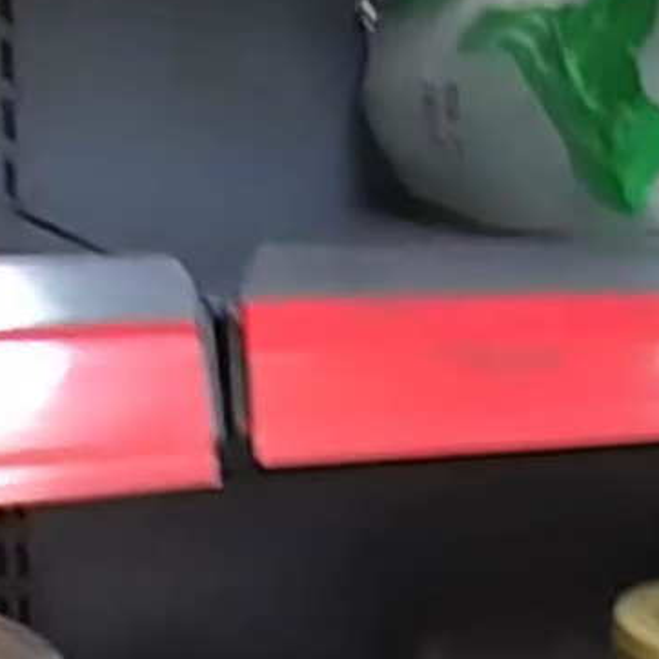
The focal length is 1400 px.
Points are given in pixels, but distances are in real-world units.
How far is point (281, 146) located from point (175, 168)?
51 mm

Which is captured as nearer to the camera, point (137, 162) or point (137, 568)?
point (137, 162)

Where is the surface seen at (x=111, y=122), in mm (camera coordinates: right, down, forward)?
(-96, -91, 642)

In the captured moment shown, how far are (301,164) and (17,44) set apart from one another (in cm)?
13.6

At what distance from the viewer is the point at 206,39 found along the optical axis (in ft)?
2.154

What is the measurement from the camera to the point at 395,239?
0.659m

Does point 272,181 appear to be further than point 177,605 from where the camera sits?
No

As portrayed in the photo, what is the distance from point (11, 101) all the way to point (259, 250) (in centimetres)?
12.5

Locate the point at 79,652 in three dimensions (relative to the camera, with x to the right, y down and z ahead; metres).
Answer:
(-0.133, 0.172, 0.740)

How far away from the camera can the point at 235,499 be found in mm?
762

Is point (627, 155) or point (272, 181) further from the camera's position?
point (272, 181)

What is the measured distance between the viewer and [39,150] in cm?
62.8

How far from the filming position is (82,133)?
637 mm

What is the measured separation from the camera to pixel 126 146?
64.4cm

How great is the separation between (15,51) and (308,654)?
0.346 metres

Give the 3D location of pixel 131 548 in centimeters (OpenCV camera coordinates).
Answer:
(-10.6, 11.8, 75.1)

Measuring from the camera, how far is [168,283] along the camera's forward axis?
0.353m

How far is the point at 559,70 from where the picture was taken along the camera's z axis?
0.479 m

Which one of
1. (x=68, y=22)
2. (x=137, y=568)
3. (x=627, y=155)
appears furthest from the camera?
(x=137, y=568)

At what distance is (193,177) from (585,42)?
23.7cm

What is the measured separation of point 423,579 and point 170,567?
0.138m

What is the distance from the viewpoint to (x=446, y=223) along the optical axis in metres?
0.656

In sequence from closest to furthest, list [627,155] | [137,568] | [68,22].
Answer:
[627,155], [68,22], [137,568]
